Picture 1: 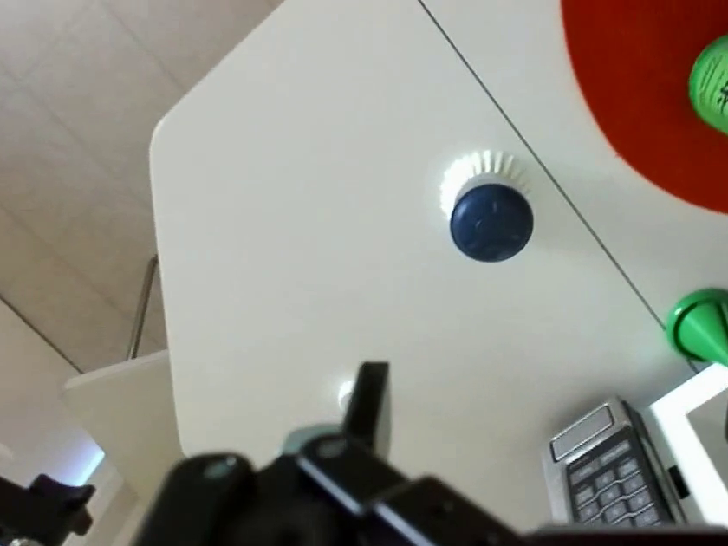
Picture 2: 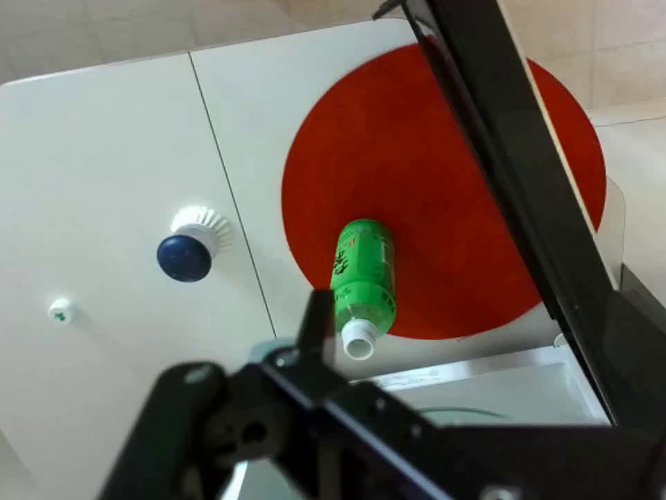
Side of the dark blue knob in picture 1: right.
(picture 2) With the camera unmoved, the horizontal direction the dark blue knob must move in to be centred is right.
